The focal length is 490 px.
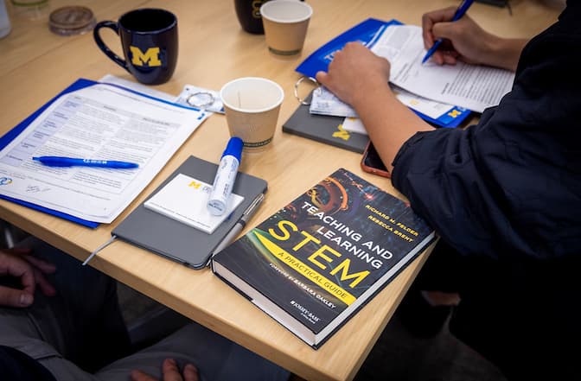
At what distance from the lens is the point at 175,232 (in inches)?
26.4

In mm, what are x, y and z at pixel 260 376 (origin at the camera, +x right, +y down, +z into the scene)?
(-52, 321, 847)

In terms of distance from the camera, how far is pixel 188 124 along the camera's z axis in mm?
865

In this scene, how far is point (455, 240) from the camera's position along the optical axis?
66 cm

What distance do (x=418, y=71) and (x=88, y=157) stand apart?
0.64 meters

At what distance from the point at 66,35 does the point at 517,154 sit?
96 centimetres

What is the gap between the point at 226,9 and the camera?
1.21 m

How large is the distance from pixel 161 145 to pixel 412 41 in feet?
1.98

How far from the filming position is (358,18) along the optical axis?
1.18 m

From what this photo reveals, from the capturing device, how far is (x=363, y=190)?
0.74 m

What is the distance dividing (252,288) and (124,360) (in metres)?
0.40

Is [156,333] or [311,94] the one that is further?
[156,333]

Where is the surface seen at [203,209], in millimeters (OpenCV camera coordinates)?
(-123, 27, 693)

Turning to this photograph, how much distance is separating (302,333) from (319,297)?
47 millimetres

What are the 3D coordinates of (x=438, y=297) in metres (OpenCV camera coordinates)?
(0.43, 0.31, 1.43)

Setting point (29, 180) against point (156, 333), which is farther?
point (156, 333)

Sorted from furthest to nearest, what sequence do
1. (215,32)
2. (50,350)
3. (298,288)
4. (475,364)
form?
(475,364)
(215,32)
(50,350)
(298,288)

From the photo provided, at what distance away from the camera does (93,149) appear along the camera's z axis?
31.5 inches

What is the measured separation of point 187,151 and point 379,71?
388mm

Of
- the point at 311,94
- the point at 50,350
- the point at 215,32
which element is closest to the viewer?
the point at 50,350

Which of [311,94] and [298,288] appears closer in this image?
[298,288]

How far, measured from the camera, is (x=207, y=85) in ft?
3.17

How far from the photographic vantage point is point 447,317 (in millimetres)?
1450
